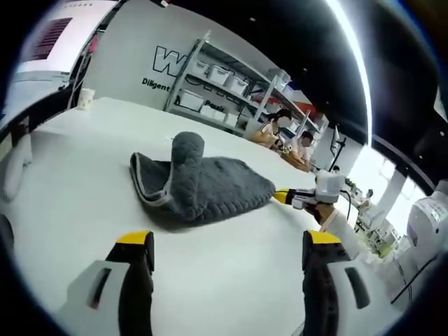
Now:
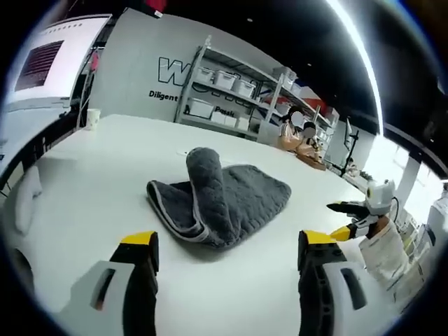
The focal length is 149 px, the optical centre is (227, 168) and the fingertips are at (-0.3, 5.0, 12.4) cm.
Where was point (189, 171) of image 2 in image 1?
[172, 152]
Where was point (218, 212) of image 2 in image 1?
[185, 186]
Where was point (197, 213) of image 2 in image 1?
[168, 184]
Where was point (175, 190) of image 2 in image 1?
[155, 164]
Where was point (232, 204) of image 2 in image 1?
[206, 187]
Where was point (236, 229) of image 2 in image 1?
[199, 207]
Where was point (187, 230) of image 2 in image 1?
[151, 195]
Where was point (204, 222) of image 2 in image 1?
[170, 192]
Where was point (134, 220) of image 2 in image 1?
[115, 189]
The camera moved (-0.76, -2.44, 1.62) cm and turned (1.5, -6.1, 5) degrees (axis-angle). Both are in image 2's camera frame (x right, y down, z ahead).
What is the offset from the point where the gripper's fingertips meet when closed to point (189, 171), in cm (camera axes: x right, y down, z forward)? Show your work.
Match in image 1: (172, 152)
Lens distortion: too large to triangulate
Depth ≈ 26.5 cm
Right of the camera ≈ -6.9 cm
Down from the camera ≈ 0.7 cm
Offset = (right, down, depth) - fingertips = (-6.9, 0.7, 26.5) - (-0.3, 5.0, 12.4) = (-6.6, -4.3, 14.1) cm
Between the fingers? no
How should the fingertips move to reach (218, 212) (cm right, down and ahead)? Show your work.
Match in image 1: (185, 186)
Lens distortion: too large to triangulate
Depth ≈ 20.9 cm
Right of the camera ≈ -1.3 cm
Down from the camera ≈ 6.4 cm
Offset = (right, down, depth) - fingertips = (-1.3, 6.4, 20.9) - (-0.3, 5.0, 12.4) = (-1.0, 1.4, 8.5) cm
Between the fingers? no
